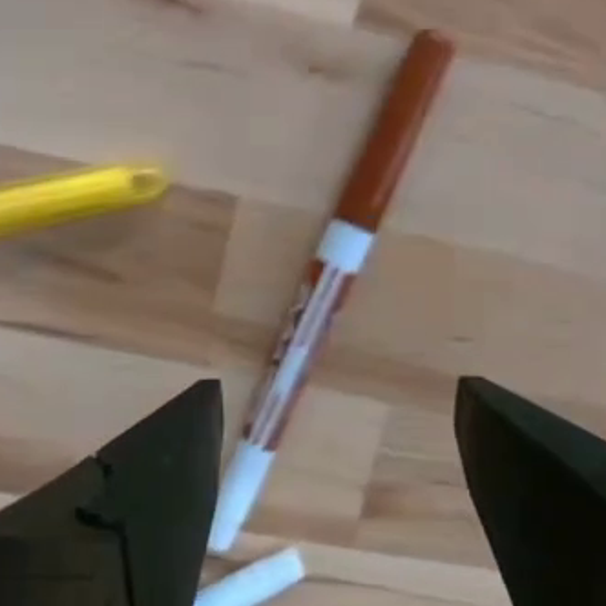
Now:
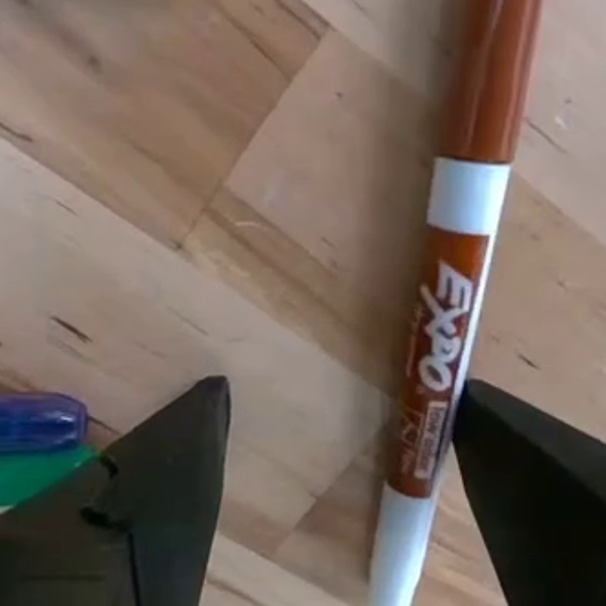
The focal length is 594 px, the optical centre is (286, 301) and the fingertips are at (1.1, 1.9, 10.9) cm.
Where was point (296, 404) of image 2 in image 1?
[324, 433]
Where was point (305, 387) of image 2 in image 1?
[325, 421]
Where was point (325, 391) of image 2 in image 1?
[339, 415]
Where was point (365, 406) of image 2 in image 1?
[371, 415]
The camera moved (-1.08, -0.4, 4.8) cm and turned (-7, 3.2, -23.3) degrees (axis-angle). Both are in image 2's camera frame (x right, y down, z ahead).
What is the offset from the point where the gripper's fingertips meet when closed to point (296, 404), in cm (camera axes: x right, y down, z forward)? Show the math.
Same point in image 1: (324, 433)
Lens distortion: small
With the camera's turn undone = (324, 433) rotated by (7, -3.2, 23.3) degrees = (251, 358)
Shift in y = 358 − 404 = -46 px
Pixels from centre = 358 − 301 = 57 px
Depth = (focal length × move down − pixels from centre × move ahead) ÷ shift = (594 × (-0.4) − 57 × 4.8) ÷ (-46) = (-237.6 − 273.6) ÷ (-46) = -511.2 ÷ (-46) = 11.1 cm
Right of the camera = (x − centre x) × depth ÷ focal length = (296 − 286) × 11.1 ÷ 594 = 0.2 cm
Down from the camera = (y − centre y) × depth ÷ focal length = (404 − 301) × 11.1 ÷ 594 = 1.9 cm
Offset = (right, down, depth) − fingertips = (0.2, 1.9, 11.1) − (1.1, 1.9, 10.9) = (-0.9, 0.0, 0.2) cm
Between the fingers? yes
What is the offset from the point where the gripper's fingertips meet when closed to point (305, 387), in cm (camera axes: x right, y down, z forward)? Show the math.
Same point in image 1: (325, 421)
Lens distortion: small
With the camera's turn undone = (325, 421) rotated by (7, -3.2, 23.3) degrees = (257, 348)
Shift in x = 257 − 305 = -48 px
Pixels from centre = 257 − 286 = -29 px
Depth = (focal length × move right − pixels from centre × move ahead) ÷ shift = (594 × (-1.08) − (-29) × 4.8) ÷ (-48) = (-641.52 − (-139.2)) ÷ (-48) = -502.32 ÷ (-48) = 10.5 cm
Right of the camera = (x − centre x) × depth ÷ focal length = (305 − 286) × 10.5 ÷ 594 = 0.3 cm
Down from the camera = (y − centre y) × depth ÷ focal length = (387 − 301) × 10.5 ÷ 594 = 1.5 cm
Offset = (right, down, depth) − fingertips = (0.3, 1.5, 10.5) − (1.1, 1.9, 10.9) = (-0.8, -0.4, -0.4) cm
Between the fingers? yes
